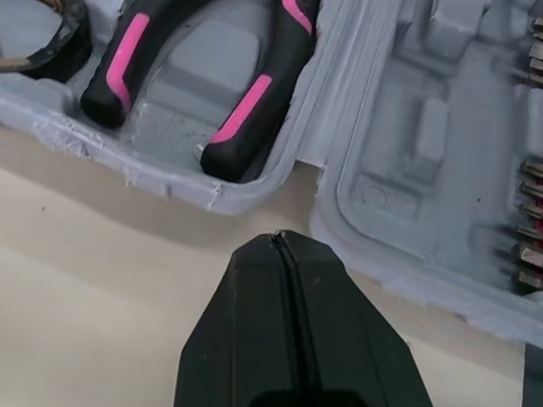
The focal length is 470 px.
Can you tell how far point (9, 359) is from the camera?
A) 0.108 metres
B) 0.173 metres
A
Looking at this photo, is point (63, 25) farther from the camera than point (523, 55)?
A) Yes
B) No
B
How far back from the lens is point (491, 95)?
A) 0.502 metres
B) 0.290 metres
C) 0.167 metres
C
Compute the depth of point (6, 315) in camera coordinates.
A) 0.032 metres
B) 0.209 metres
C) 0.112 metres
D) 0.060 metres
C
What's the distance to point (332, 341) from the camera position?
A) 0.020 metres
B) 0.036 metres
C) 0.012 metres
D) 0.063 metres
D
What's the depth of point (31, 31) in this frame?
A) 0.234 metres
B) 0.134 metres
B
How far apart, point to point, are point (9, 359) and point (6, 315)?
0.011 metres.
